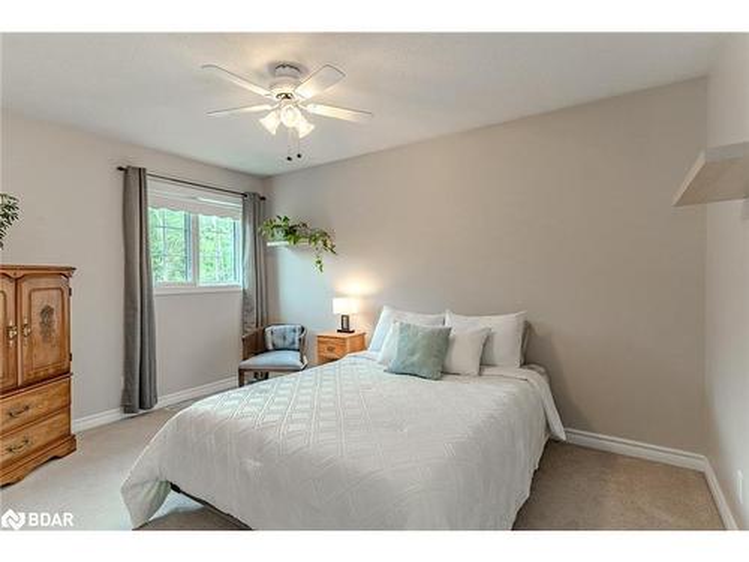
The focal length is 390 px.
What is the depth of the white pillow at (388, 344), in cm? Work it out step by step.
Edges: (399, 321), (381, 365)
Real size ≈ 36.7 cm
Apparent size = sqrt((399 - 381)^2 + (365 - 321)^2) = 48 px
Depth = focal length * real size / apparent size = 390 * 36.7 / 48 = 298.2 cm
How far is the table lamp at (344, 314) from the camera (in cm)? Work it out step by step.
Edges: (344, 296), (344, 333)
Real size ≈ 36.6 cm
Apparent size = 333 - 296 = 37 px
Depth = focal length * real size / apparent size = 390 * 36.6 / 37 = 385.8 cm
